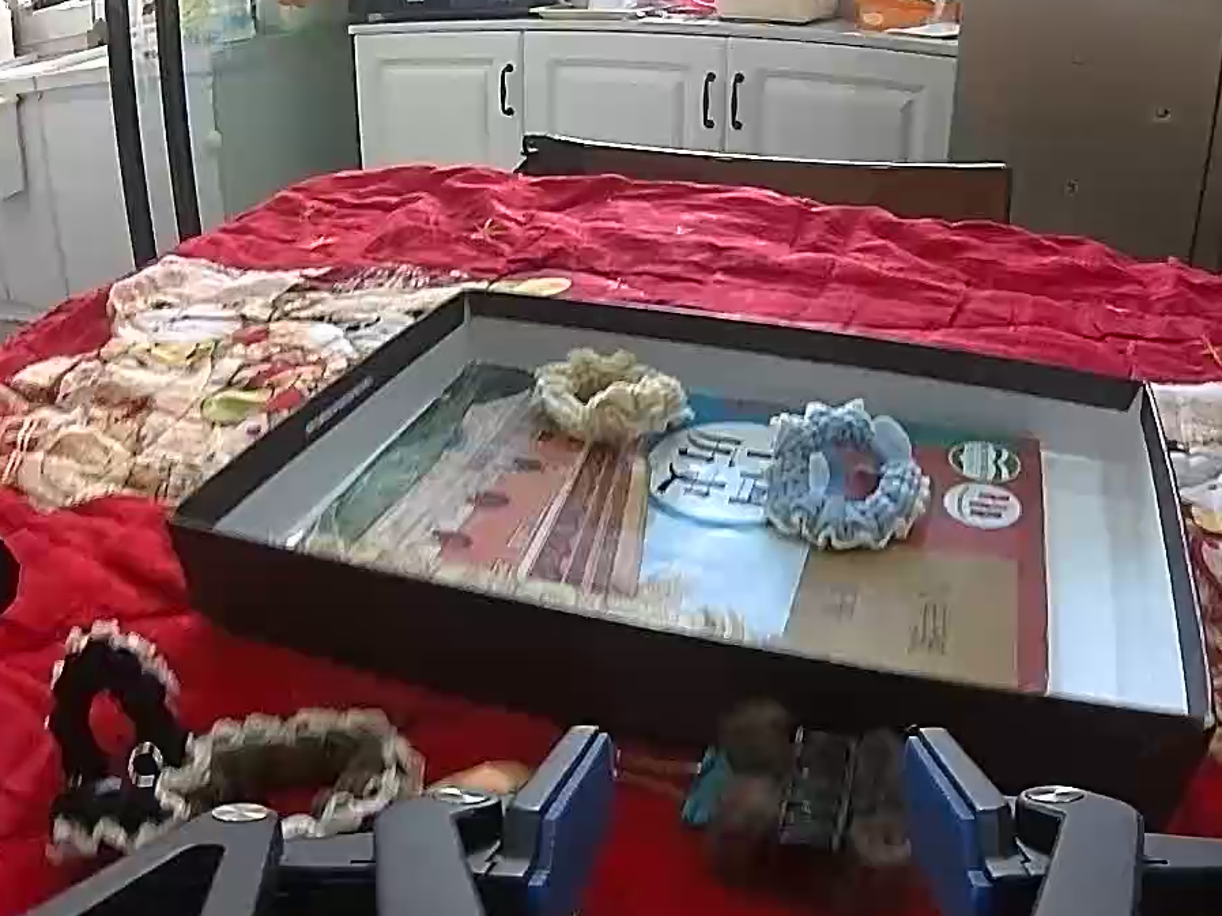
(1) Which way should the gripper drift, left or right, to steer clear of the light blue scrunchie located at (x=808, y=502)?
(a) left
(b) right
Solution: (a)
(2) Suppose the image is cut in two down the middle and only the right piece is saved. Is the light blue scrunchie located at (x=808, y=502) in the saved piece?
(a) no
(b) yes
Solution: (b)
